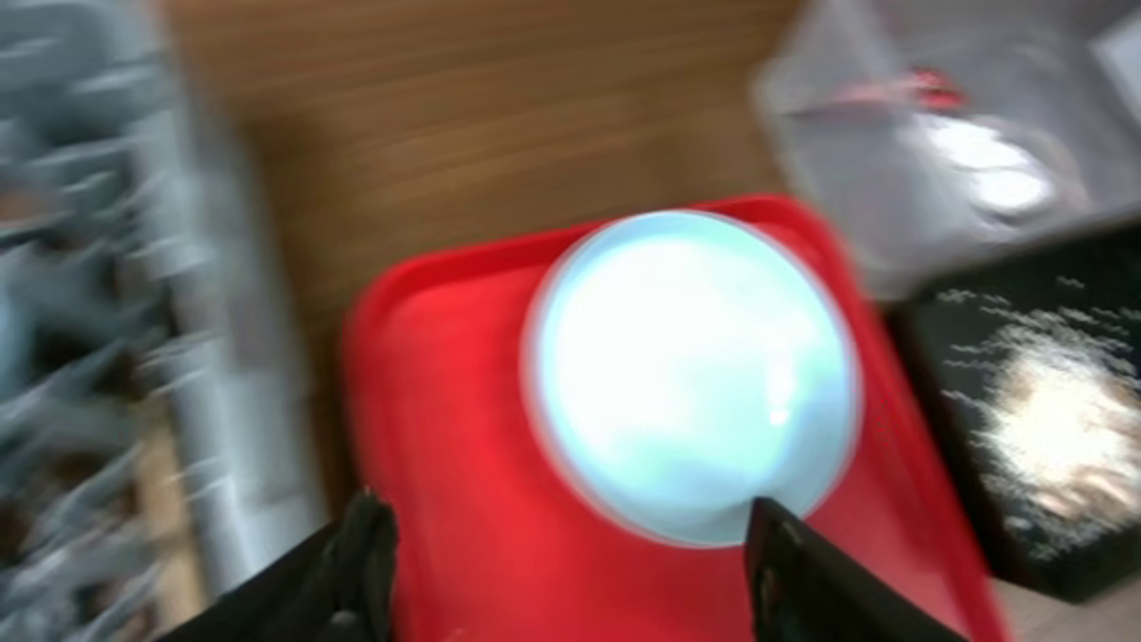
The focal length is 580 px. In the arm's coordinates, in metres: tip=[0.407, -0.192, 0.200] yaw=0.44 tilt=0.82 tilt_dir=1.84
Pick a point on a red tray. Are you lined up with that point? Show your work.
Red tray: pixel (525, 571)
Going straight down, the gripper lands at: (495, 529)
Offset right in the picture ≈ 0.015 m
Offset up in the picture ≈ -0.020 m
Picture right, in the arm's axes = (cos(yaw), sin(yaw)) = (cos(0.44), sin(0.44)) = (0.905, 0.426)
Picture up, in the arm's axes = (-sin(yaw), cos(yaw)) = (-0.426, 0.905)
Move = offset right · picture right + offset up · picture up = 0.015 · (0.905, 0.426) + (-0.020) · (-0.426, 0.905) = (0.022, -0.012) m
Target = tip + move = (0.407, -0.192) + (0.022, -0.012) = (0.429, -0.204) m
Distance to move = √(0.022² + (-0.012)²) = 0.025 m
Lined up (within 0.02 m)? 0.025 ≥ 0.02, so no
